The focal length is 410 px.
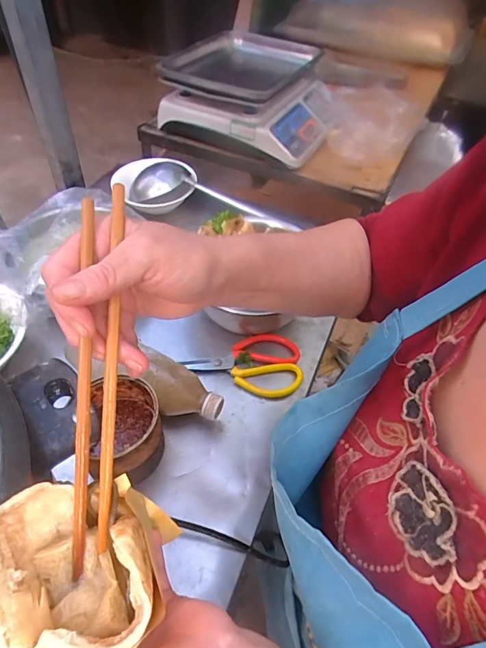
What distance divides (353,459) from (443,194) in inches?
7.41

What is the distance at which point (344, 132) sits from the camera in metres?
0.856

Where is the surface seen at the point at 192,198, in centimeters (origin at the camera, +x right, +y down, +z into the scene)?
(-10.0, -24.8, 80.3)

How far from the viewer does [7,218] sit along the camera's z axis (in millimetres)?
2156

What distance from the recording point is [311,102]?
892 millimetres

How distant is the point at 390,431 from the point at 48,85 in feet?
3.285

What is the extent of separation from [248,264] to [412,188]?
1.058 metres

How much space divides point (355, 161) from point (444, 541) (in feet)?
2.626

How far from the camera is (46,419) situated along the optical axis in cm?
31.6

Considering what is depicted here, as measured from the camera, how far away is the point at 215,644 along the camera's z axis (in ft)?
0.704

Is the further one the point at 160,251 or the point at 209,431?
the point at 209,431

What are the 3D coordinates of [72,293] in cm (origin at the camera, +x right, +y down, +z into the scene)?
(-8.9, -1.6, 21.1)

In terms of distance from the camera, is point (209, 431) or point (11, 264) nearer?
point (209, 431)

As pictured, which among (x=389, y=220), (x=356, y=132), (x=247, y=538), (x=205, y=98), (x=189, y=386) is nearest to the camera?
(x=389, y=220)

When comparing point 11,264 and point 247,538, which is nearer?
point 247,538

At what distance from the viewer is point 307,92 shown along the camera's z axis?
90.1cm

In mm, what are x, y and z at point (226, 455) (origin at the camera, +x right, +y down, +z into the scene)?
(-21, 166, 511)

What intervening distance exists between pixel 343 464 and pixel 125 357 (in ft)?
0.536

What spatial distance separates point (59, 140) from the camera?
99.4 cm

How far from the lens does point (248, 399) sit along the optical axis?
1.851 ft

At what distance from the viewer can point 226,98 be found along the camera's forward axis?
758 millimetres

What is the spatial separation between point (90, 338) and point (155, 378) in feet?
0.949

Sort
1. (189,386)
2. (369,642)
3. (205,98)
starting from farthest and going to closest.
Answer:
1. (205,98)
2. (189,386)
3. (369,642)
